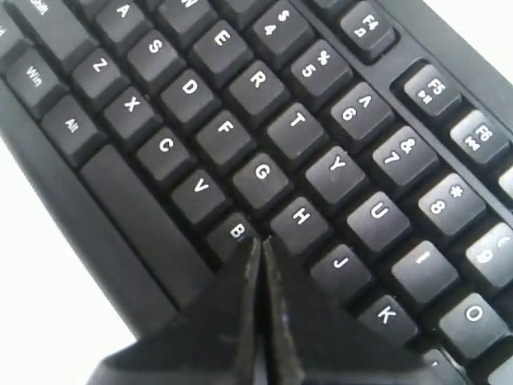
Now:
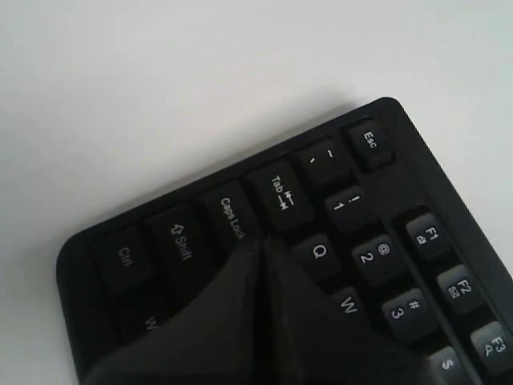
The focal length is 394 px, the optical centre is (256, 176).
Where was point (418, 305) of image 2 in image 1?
out of view
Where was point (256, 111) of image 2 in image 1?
out of view
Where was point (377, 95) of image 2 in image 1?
out of view
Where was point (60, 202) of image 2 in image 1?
out of view
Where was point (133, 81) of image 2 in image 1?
out of view
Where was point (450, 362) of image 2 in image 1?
[286, 13]
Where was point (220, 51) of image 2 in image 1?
out of view
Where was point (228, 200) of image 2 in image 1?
out of view
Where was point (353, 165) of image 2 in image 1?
out of view
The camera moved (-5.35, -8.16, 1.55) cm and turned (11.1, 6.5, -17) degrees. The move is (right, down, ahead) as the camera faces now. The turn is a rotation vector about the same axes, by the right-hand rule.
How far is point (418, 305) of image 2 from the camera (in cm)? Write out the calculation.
Same point in image 1: out of view, so can't triangulate
Estimated depth ≈ 12.7 cm
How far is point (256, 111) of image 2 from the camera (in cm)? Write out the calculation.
Same point in image 1: out of view, so can't triangulate
Estimated depth ≈ 17.1 cm
